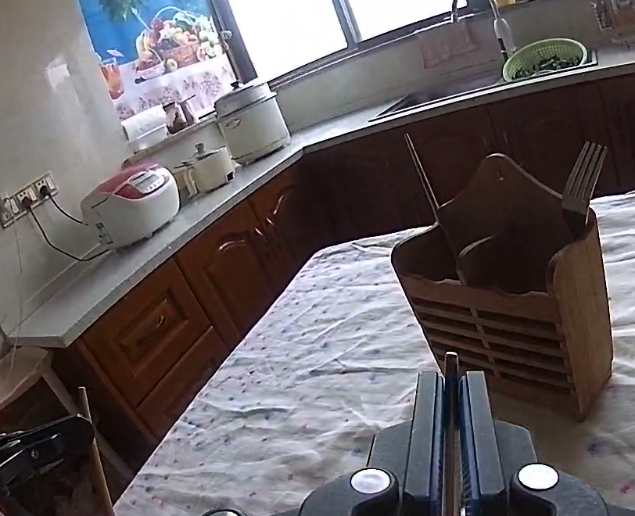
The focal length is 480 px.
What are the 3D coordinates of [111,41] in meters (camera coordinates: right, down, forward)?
(-0.993, -0.947, 1.893)

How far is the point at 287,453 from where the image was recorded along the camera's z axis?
42.5 centimetres

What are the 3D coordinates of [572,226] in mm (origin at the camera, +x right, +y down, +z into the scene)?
(171, -22, 293)

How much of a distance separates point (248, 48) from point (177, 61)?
0.495m

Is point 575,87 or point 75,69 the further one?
point 75,69

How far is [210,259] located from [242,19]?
1720 millimetres

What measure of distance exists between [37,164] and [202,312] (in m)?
0.845

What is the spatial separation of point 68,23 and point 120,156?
0.607 m

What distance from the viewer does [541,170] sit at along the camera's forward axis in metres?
1.379

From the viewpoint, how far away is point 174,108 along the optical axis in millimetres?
2041

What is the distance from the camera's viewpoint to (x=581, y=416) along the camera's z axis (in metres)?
0.300

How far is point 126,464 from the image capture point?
121.8 centimetres

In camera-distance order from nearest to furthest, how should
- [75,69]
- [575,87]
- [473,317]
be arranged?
[473,317], [575,87], [75,69]

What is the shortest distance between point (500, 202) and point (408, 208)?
1373 mm

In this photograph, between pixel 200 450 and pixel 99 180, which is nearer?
pixel 200 450

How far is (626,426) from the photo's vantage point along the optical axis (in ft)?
0.901

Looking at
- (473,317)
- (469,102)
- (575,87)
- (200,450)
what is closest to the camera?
(473,317)

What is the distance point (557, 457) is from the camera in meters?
0.286

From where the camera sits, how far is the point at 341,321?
0.597 metres

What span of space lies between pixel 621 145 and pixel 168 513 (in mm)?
1433

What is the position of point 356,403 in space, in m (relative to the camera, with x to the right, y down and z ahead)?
(0.034, 0.138, 0.445)

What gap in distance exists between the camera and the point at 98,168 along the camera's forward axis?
1.697 metres

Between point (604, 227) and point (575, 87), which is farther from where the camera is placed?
point (575, 87)
